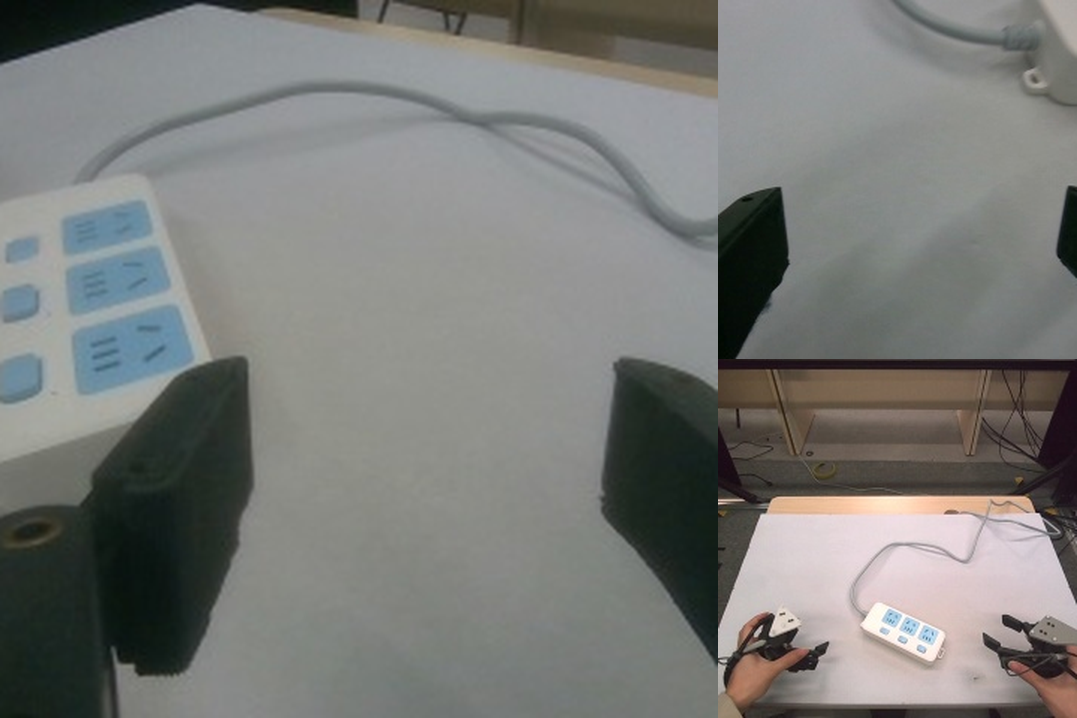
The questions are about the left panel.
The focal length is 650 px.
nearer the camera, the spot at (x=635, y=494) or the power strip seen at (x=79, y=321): The spot at (x=635, y=494)
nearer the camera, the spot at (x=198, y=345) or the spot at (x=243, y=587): The spot at (x=243, y=587)
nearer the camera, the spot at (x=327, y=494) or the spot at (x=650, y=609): The spot at (x=650, y=609)
